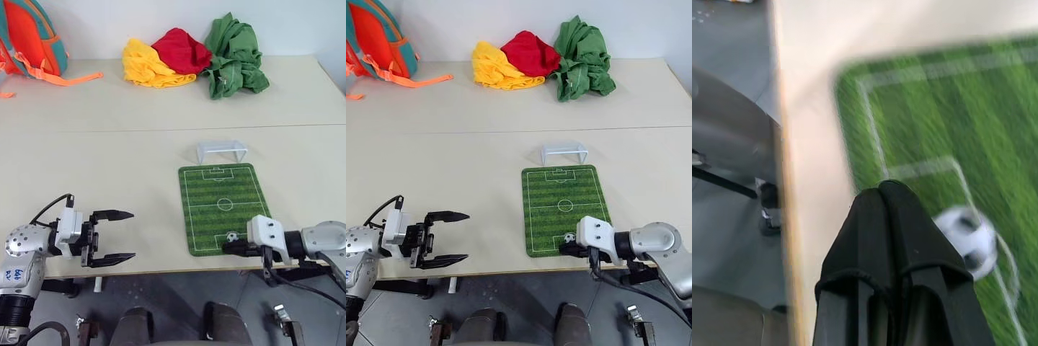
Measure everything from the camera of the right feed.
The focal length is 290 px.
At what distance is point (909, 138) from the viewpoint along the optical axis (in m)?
0.130

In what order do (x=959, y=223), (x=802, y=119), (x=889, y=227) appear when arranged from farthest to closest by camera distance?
1. (x=802, y=119)
2. (x=959, y=223)
3. (x=889, y=227)

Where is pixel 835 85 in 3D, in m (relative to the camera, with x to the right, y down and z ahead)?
(-0.015, -0.045, 0.145)

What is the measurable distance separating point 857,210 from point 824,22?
0.457ft

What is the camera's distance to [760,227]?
0.888 metres

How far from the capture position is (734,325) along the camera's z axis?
0.915 feet

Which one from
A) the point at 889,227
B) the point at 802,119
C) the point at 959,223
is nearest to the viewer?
the point at 889,227

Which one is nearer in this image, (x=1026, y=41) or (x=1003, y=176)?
(x=1003, y=176)

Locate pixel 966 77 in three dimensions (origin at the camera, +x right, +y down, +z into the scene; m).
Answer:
(0.051, -0.048, 0.143)

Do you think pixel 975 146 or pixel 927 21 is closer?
pixel 975 146

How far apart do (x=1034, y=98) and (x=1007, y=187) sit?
5.0 centimetres

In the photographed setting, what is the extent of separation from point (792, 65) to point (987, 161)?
11.1cm

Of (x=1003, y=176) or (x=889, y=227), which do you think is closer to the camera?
(x=889, y=227)

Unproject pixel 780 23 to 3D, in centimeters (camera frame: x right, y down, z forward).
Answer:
(-5.0, -8.9, 16.7)

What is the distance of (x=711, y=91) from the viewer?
34.6 cm

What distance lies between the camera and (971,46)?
15.2 cm

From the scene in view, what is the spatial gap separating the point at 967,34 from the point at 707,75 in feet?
1.059

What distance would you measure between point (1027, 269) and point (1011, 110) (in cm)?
7.3

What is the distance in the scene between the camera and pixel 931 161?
0.125m

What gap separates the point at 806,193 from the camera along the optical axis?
12.3 cm

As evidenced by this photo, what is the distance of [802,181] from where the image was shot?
0.125m

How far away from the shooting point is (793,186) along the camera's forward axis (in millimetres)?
125

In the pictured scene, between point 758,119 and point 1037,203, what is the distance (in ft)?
1.208
